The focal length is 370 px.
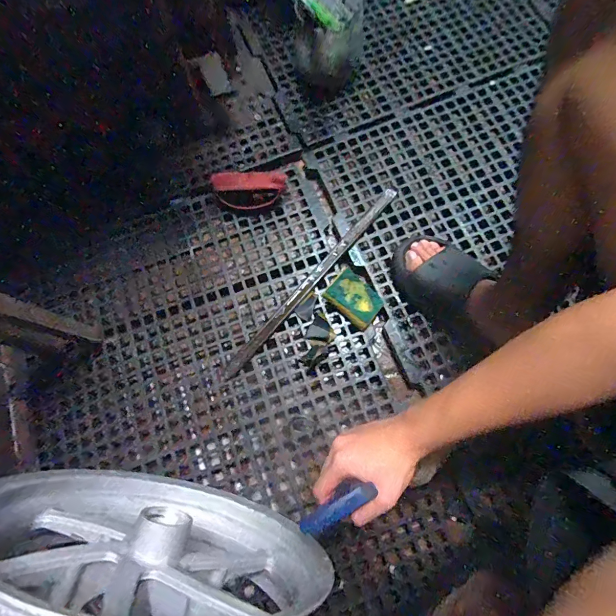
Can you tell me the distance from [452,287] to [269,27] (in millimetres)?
716

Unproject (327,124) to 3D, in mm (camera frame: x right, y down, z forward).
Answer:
(42, -391, 787)

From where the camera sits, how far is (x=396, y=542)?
586 millimetres

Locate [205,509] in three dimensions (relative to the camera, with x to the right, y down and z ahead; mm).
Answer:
(-159, 311, 573)

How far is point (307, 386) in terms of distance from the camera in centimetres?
64.8

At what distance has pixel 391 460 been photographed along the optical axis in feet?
1.285

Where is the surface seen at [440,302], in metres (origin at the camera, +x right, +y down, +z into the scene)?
(0.232, -0.009, 0.646)

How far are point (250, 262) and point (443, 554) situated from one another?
589 mm

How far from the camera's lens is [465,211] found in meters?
0.722

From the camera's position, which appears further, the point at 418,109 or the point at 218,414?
the point at 418,109

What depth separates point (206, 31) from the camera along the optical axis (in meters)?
0.772

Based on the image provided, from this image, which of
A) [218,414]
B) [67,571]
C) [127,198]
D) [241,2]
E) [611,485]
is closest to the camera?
[611,485]

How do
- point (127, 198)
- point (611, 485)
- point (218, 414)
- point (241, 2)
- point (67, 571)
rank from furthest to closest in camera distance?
point (241, 2) > point (127, 198) > point (218, 414) > point (67, 571) > point (611, 485)

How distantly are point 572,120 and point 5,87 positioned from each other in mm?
897

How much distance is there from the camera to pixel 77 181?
68.3cm

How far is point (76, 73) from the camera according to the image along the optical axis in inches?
24.62

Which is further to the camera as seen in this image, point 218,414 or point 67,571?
point 218,414

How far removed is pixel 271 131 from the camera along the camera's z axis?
2.604 feet

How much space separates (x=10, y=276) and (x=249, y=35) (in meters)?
0.703

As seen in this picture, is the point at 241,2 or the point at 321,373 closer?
the point at 321,373

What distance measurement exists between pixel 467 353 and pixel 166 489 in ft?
1.771

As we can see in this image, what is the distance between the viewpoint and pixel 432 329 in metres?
0.660

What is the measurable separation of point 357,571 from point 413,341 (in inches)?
14.79
